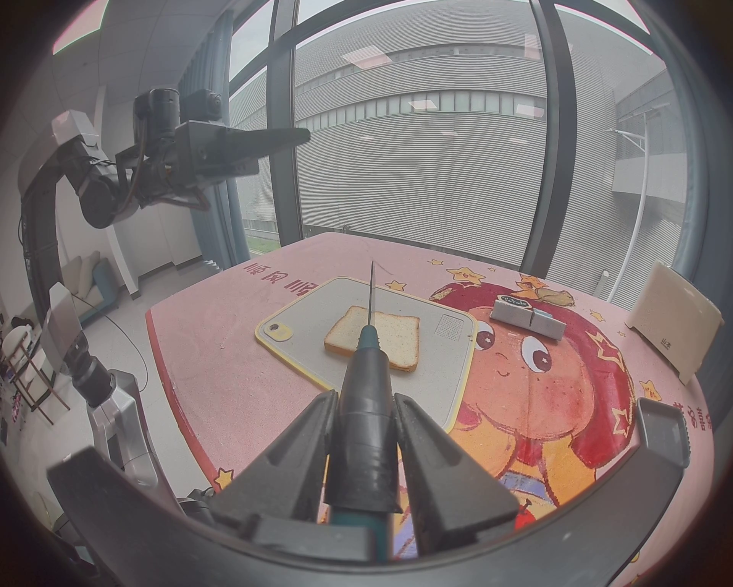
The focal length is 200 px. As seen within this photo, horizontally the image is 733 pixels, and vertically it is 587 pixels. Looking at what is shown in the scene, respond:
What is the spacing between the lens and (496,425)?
0.138 m

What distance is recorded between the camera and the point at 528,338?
22.6 cm

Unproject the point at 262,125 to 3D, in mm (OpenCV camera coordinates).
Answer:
(-748, -1247, 1095)

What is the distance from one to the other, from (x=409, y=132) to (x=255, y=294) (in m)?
0.921

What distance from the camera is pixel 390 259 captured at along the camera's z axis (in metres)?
0.461

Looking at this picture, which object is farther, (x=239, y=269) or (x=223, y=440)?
(x=239, y=269)

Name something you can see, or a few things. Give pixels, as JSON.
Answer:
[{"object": "cream toaster", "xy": [675, 321]}]

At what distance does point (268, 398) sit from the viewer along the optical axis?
167 millimetres

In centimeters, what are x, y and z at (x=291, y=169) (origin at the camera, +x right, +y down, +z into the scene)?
(-49.4, -84.0, 117.3)

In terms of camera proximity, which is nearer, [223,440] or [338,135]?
[223,440]

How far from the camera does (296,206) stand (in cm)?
131.3

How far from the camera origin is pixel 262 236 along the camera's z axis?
1760mm

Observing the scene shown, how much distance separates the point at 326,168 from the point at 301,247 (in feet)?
2.645

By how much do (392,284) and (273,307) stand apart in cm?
20.8

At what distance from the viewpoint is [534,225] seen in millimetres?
607

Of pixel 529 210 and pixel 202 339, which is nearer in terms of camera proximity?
pixel 202 339

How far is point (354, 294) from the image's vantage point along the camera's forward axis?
323mm

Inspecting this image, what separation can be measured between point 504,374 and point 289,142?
0.307m
